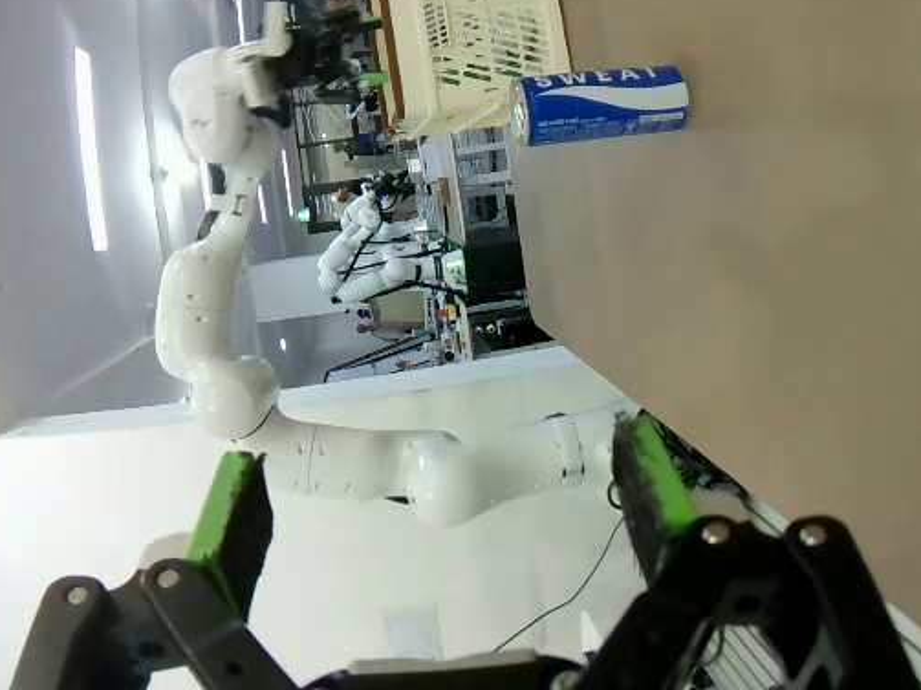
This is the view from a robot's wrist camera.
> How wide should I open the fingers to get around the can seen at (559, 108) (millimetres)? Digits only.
49
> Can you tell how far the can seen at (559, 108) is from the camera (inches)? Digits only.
18.0
